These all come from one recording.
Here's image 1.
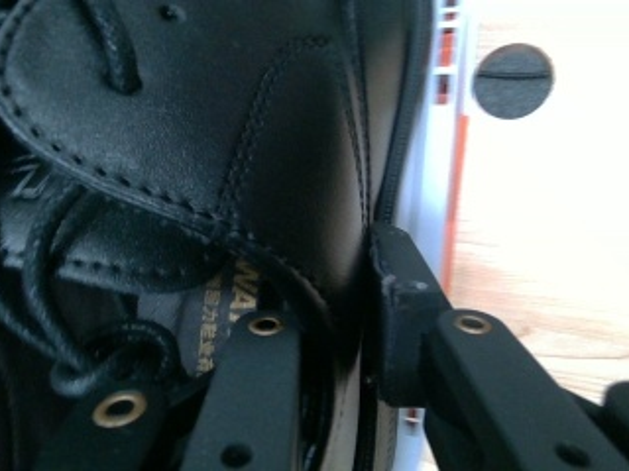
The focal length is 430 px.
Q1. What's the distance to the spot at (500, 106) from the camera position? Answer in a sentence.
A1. It's 0.289 meters away.

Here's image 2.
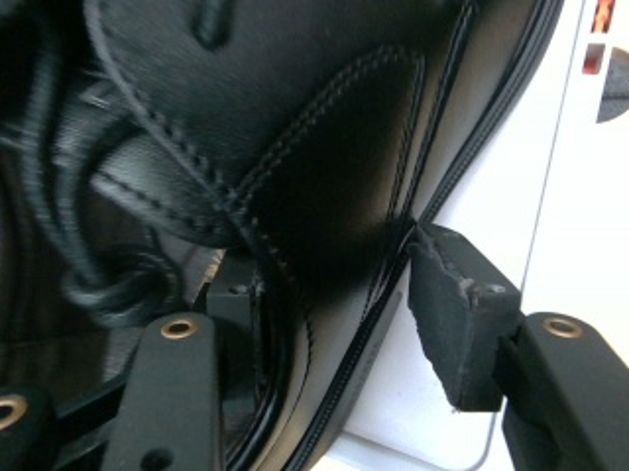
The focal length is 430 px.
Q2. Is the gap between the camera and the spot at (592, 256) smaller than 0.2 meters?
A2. no

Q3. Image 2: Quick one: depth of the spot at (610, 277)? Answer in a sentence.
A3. It's roughly 0.270 meters from the lens.

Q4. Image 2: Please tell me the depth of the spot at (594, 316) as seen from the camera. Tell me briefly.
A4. About 0.273 meters from the camera.

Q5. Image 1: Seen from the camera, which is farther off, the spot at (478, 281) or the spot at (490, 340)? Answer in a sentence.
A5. That would be the spot at (478, 281).

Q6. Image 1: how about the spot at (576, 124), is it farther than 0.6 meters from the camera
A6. no

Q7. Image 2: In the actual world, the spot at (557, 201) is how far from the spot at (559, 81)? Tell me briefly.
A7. Estimated: 0.077 meters.

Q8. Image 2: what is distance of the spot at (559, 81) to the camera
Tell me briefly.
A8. About 0.275 meters from the camera.

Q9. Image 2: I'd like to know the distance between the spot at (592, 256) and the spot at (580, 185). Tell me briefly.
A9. Straight line: 0.046 meters.

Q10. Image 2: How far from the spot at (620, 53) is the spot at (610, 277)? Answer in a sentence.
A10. That's roughly 0.141 meters.

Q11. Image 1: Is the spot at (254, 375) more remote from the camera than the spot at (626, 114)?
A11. no

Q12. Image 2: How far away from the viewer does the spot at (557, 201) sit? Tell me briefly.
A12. Somewhere near 0.281 meters.

